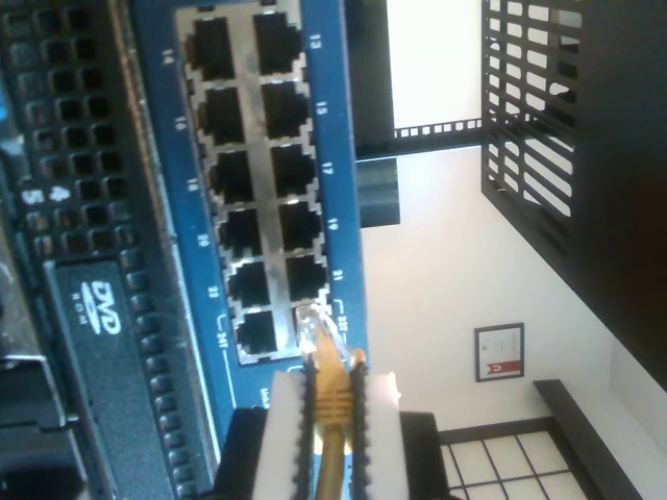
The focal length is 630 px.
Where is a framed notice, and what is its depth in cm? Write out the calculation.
Position in the image: (499, 351)
Opposite edges: (475, 353), (523, 351)
Apparent span = √((523 − 475)² + (353 − 351)²) = 48 px
True span ≈ 31.2 cm
Distance from the camera = focal length × true span / apparent span = 630 × 31.2 / 48 = 409.5 cm
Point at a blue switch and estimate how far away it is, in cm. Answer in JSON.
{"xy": [344, 157], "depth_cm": 14.9}
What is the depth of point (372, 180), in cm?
326.9
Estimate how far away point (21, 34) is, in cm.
12.2
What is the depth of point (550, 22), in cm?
40.1
